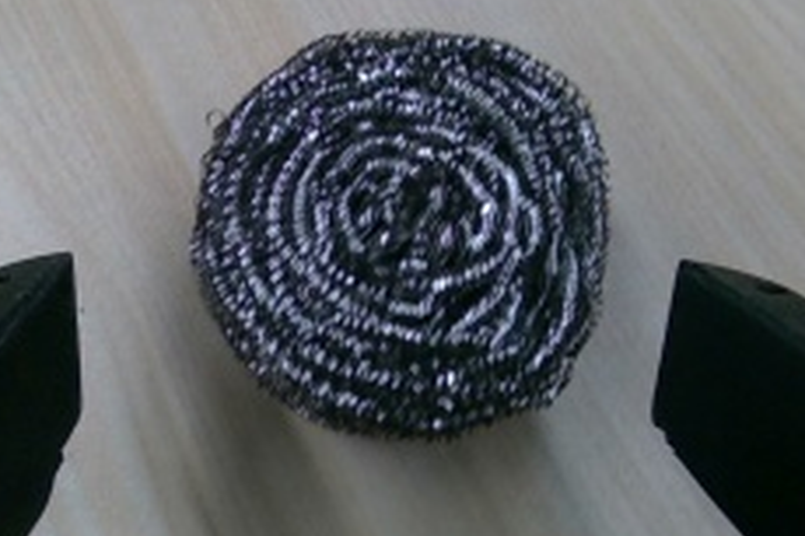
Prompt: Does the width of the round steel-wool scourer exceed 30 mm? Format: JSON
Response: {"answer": true}

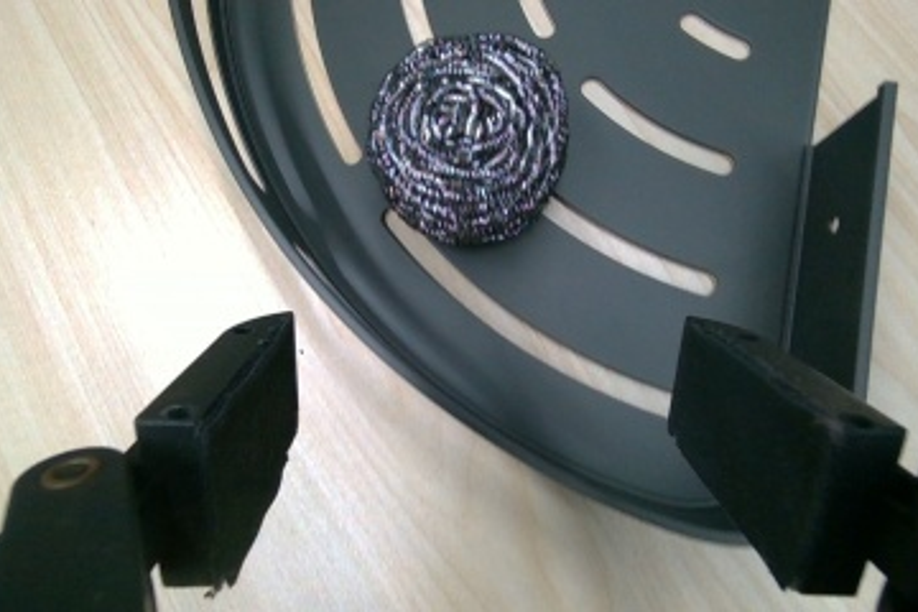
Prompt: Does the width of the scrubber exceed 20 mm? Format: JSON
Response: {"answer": true}

